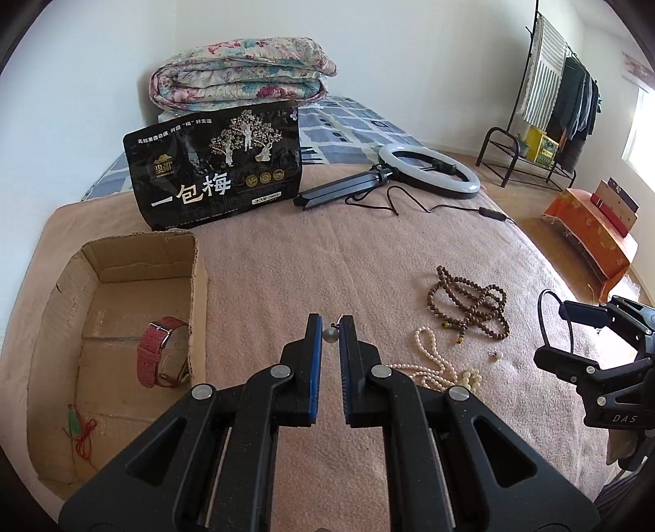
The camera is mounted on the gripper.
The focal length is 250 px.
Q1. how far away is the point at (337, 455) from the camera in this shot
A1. Roughly 14.9 cm from the viewpoint.

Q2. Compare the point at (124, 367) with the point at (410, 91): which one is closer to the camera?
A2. Closer: the point at (124, 367)

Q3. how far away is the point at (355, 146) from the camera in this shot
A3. It's about 63.0 cm away.

